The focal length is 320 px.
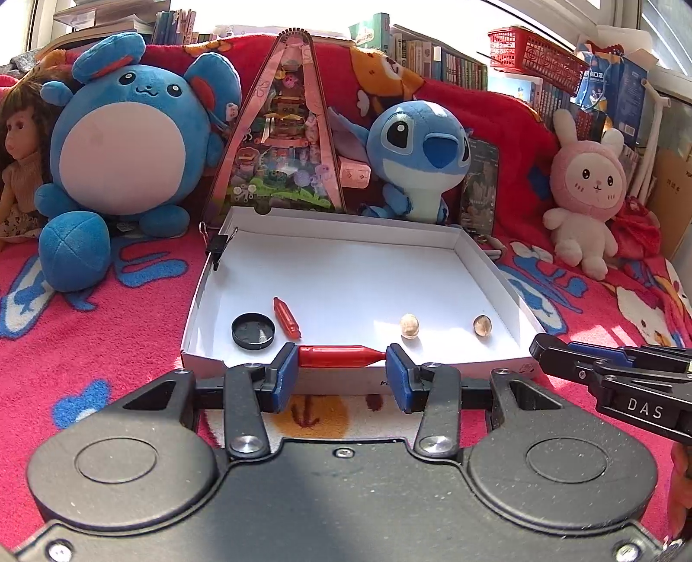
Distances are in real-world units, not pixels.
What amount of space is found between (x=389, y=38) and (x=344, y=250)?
1.245ft

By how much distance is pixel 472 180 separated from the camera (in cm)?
48.9

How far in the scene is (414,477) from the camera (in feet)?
0.164

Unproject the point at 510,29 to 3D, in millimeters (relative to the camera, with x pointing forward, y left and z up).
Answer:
(430, -327, 474)

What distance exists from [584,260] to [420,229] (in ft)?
1.171

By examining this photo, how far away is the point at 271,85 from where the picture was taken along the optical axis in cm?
30.3

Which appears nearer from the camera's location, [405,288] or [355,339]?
[355,339]

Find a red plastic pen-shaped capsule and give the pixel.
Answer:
[341,355]

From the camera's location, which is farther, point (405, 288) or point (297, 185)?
point (297, 185)

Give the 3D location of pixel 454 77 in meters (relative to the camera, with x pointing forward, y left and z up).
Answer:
(0.485, -0.202, 0.354)

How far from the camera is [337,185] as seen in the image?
373 mm

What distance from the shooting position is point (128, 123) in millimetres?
248

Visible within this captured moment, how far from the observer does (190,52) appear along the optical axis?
0.305 meters

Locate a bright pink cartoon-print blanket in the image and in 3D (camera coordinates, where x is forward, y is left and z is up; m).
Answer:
(108,328), at (0.210, 0.192, -0.046)

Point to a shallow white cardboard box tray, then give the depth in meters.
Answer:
(488,276), 0.356 meters

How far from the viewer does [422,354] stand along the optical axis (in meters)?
0.261

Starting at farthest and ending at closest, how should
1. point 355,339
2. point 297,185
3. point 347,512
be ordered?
point 297,185 > point 355,339 > point 347,512

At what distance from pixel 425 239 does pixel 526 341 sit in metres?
0.192

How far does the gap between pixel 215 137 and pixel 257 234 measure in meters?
0.130

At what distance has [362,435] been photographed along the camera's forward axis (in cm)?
19.2
